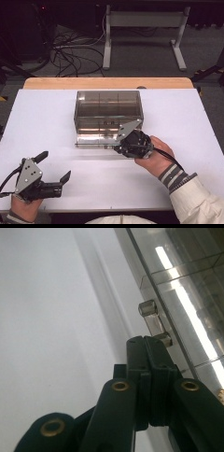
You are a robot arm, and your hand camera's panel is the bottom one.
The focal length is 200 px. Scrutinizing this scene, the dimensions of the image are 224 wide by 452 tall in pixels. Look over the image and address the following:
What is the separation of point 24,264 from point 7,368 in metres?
0.102

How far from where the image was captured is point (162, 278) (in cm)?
20.4

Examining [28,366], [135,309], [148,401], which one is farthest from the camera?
[135,309]

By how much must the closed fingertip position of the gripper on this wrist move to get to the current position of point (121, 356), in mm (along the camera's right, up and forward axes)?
(-5, -8, 64)

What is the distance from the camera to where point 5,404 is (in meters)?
0.158

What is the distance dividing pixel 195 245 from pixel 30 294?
0.523ft

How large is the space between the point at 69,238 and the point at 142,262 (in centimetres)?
8.0

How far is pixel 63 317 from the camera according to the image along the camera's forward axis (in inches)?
7.26

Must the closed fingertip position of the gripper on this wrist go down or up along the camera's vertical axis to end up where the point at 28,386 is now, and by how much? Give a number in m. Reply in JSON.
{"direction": "down", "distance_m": 0.030}

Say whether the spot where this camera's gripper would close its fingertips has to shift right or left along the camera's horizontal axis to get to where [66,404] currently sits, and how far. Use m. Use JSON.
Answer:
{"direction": "left", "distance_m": 0.049}

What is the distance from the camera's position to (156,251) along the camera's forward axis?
21.5 centimetres

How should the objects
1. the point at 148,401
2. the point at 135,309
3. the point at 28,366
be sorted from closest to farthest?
the point at 148,401 < the point at 28,366 < the point at 135,309

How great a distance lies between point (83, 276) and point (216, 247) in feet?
0.395

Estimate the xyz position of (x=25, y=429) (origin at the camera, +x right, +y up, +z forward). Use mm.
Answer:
(-64, -67, 154)

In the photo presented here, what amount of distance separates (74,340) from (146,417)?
11.7 cm

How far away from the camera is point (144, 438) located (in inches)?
6.13

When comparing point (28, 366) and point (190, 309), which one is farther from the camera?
point (190, 309)

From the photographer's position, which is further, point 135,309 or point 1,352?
point 135,309

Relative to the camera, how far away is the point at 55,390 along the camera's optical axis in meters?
0.164

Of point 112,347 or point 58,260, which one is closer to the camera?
point 112,347

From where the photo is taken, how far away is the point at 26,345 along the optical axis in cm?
17.4

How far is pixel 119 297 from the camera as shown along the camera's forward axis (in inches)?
7.66

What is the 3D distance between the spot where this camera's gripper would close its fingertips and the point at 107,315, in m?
0.083

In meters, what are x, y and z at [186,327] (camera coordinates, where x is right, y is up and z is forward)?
(0.070, 0.012, 0.188)

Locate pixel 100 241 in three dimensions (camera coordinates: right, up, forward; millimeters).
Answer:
(-12, 104, 215)

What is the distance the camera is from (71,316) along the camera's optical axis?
0.608 feet

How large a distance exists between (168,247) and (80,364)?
0.515 feet
